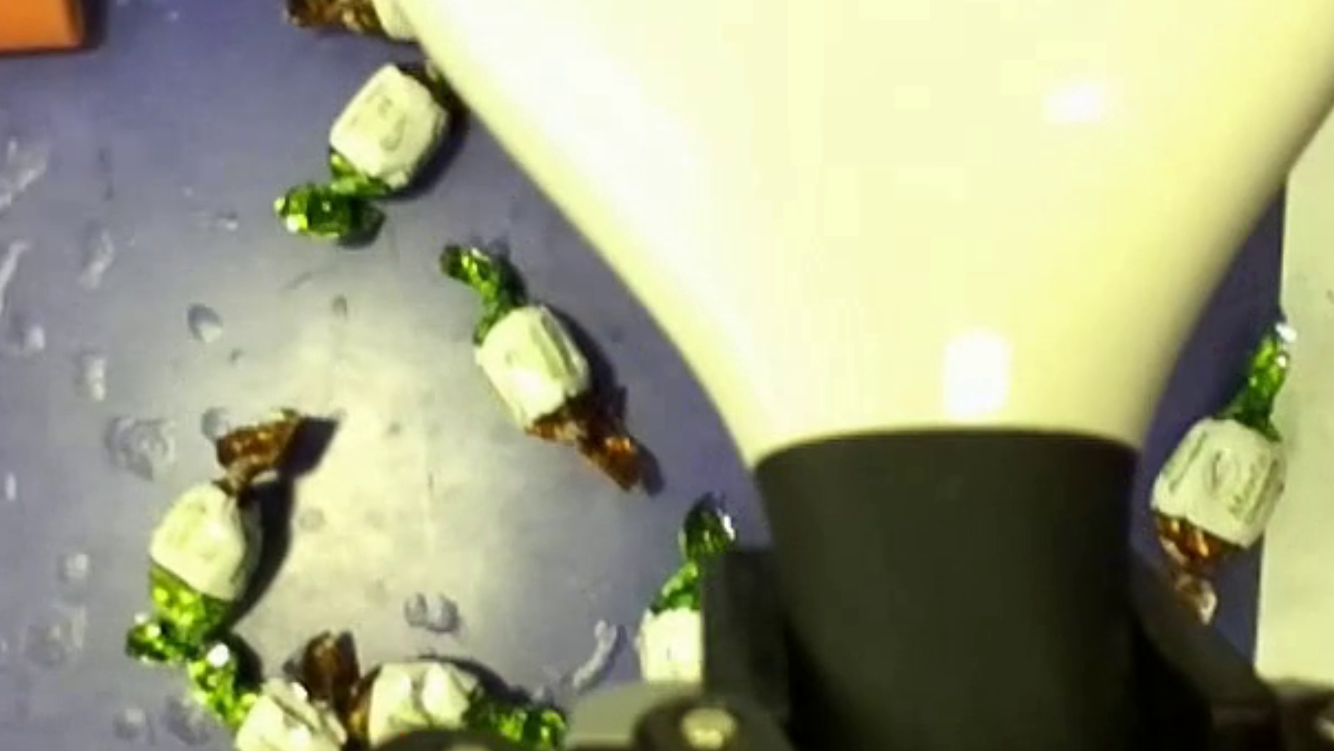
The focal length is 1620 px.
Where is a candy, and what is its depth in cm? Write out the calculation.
Location: (528, 352)
Edge pixels: (454, 245), (616, 485)
Size in the image = √((616 − 454)² + (485 − 245)²) = 290 px
Actual size ≈ 6.2 cm
Distance from the camera = focal length × actual size / size in the image = 1620 × 6.2 / 290 = 34.6 cm
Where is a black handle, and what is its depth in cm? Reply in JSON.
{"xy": [950, 551], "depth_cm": 14.2}
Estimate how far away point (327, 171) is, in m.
0.36
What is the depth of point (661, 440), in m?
0.35
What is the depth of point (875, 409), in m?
0.15
